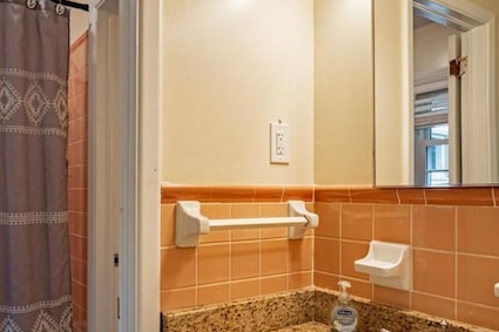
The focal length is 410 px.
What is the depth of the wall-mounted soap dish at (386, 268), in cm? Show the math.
Opposite edges: (353, 264), (411, 264)
Real span ≈ 13.9 cm
Span in pixels = 411 - 353 = 58 px
Distance from the camera = focal length · real span / span in pixels = 410 · 13.9 / 58 = 98.3 cm
